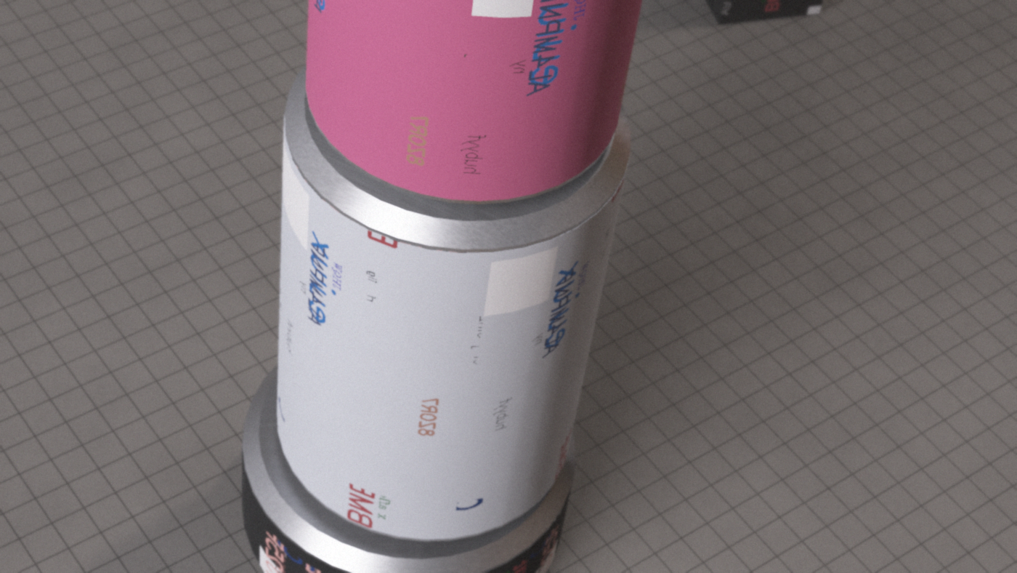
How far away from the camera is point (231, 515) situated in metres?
0.50

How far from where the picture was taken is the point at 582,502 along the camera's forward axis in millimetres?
517

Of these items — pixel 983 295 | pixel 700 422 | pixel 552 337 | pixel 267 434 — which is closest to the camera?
pixel 552 337

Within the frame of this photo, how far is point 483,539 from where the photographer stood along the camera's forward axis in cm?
46.3

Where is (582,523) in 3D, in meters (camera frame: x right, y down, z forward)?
(0.020, 0.064, 0.512)

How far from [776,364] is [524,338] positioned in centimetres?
16.8

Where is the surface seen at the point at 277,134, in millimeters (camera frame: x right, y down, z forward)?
(-73, -48, 601)

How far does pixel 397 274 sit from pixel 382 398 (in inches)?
1.61

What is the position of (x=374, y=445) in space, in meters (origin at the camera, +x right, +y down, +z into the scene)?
(-0.030, 0.036, 0.432)

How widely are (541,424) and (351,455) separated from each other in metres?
0.04

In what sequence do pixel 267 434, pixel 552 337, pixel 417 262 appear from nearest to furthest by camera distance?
pixel 417 262 → pixel 552 337 → pixel 267 434

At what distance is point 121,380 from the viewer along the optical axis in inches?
20.80

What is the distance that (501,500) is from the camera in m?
0.45

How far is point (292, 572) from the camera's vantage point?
471 mm

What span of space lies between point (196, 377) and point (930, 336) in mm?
218

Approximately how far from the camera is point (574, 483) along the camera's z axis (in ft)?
1.71

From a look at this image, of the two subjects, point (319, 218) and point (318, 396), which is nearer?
point (319, 218)

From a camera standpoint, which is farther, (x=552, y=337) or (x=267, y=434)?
(x=267, y=434)

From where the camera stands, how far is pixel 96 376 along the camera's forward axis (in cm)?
52.8

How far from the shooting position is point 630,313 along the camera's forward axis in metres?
0.56

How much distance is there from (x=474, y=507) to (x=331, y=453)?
36 mm

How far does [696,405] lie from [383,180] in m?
0.19
